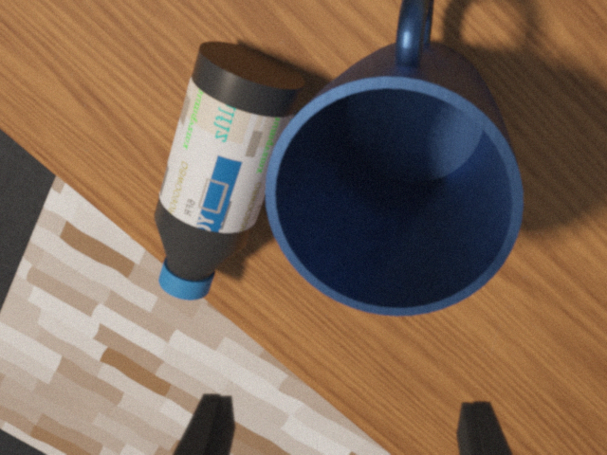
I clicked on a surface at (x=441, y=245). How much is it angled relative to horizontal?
88 deg
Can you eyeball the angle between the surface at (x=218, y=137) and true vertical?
88 deg
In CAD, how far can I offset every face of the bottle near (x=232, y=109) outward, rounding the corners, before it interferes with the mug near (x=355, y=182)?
15 mm
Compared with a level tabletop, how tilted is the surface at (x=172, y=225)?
21 deg
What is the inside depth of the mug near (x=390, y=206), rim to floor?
121 mm
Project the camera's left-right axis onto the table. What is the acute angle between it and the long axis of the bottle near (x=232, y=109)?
70 deg
